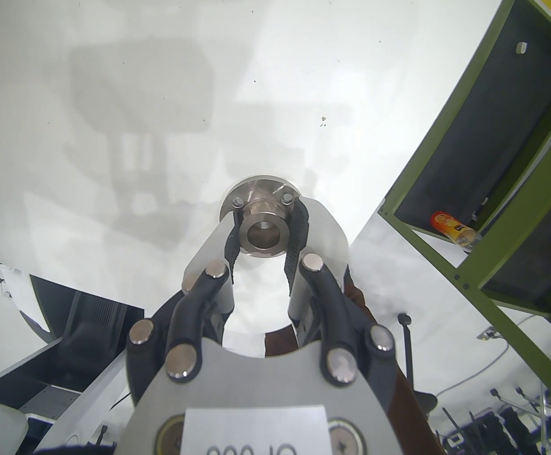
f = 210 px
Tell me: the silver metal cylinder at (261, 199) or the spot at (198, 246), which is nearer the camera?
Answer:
the silver metal cylinder at (261, 199)
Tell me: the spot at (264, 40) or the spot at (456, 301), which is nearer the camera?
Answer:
the spot at (264, 40)
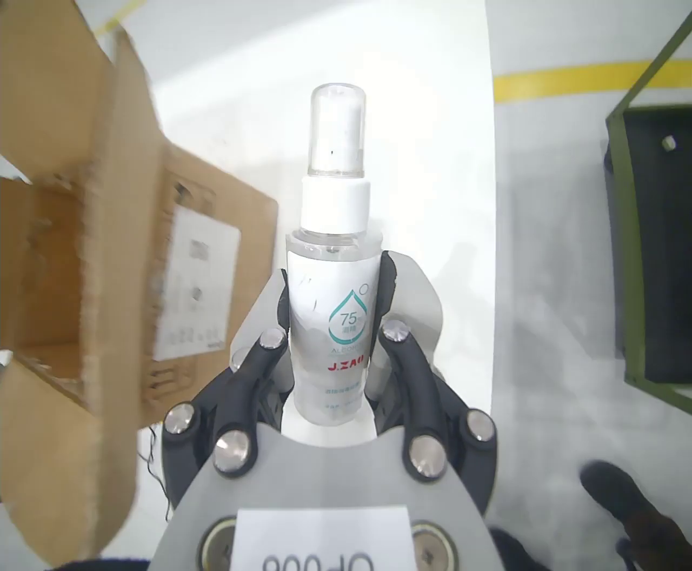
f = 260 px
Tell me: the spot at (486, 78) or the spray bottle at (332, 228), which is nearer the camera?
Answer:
the spray bottle at (332, 228)
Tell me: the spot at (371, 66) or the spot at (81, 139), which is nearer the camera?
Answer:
the spot at (81, 139)
